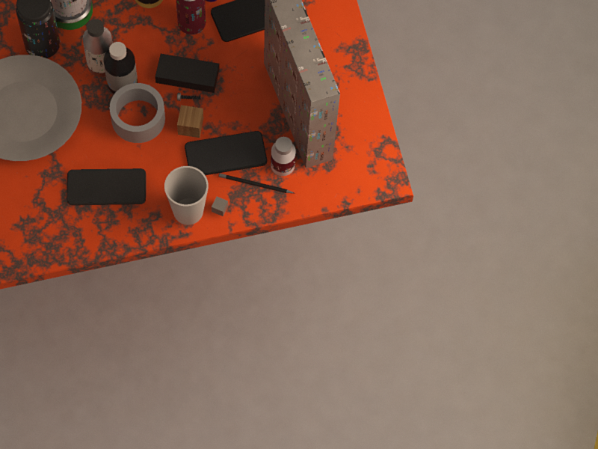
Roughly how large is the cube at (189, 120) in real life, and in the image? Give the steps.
True size ~ 5.4 cm
Opposite edges: (187, 136), (192, 107)
Size in pixels = sqrt((192 - 187)**2 + (136 - 107)**2) = 29 px
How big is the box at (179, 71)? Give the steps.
True size ~ 11.2 cm
Opposite edges: (157, 68), (217, 78)
Size in pixels = sqrt((217 - 157)**2 + (78 - 68)**2) = 61 px
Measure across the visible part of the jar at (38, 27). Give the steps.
True size ~ 6.5 cm
Opposite edges: (21, 31), (56, 24)
Size in pixels = sqrt((56 - 21)**2 + (31 - 24)**2) = 36 px
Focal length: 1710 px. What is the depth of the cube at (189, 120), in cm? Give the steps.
Depth = focal length * true size / size in pixels = 1710 * 5.4 / 29 = 318.4 cm
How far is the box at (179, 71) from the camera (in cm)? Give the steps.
Depth = focal length * true size / size in pixels = 1710 * 11.2 / 61 = 314.0 cm
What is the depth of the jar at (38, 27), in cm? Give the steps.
Depth = focal length * true size / size in pixels = 1710 * 6.5 / 36 = 308.8 cm
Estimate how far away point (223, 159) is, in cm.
312.0
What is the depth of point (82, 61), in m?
3.20
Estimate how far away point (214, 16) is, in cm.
323.4
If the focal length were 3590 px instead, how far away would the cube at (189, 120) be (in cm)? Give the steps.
Depth = focal length * true size / size in pixels = 3590 * 5.4 / 29 = 668.5 cm
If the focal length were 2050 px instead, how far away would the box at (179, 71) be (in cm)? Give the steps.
Depth = focal length * true size / size in pixels = 2050 * 11.2 / 61 = 376.4 cm
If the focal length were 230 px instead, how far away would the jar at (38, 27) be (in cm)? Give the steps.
Depth = focal length * true size / size in pixels = 230 * 6.5 / 36 = 41.5 cm
